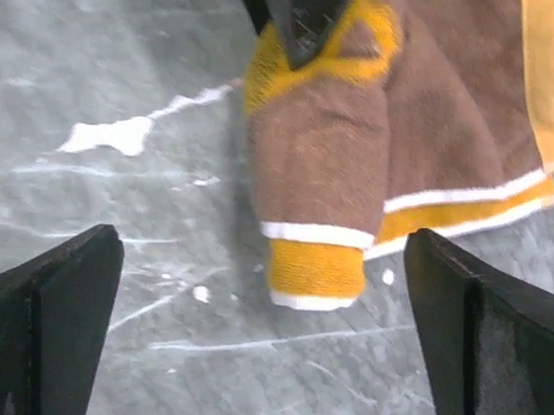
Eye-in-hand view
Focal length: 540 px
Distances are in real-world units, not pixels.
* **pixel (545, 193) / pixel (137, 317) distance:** 207 millimetres
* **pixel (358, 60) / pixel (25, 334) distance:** 157 millimetres
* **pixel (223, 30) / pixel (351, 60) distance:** 66 millimetres
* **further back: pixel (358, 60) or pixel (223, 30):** pixel (223, 30)
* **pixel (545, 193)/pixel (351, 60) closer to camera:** pixel (351, 60)
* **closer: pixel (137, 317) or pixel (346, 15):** pixel (346, 15)
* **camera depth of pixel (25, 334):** 98 millimetres
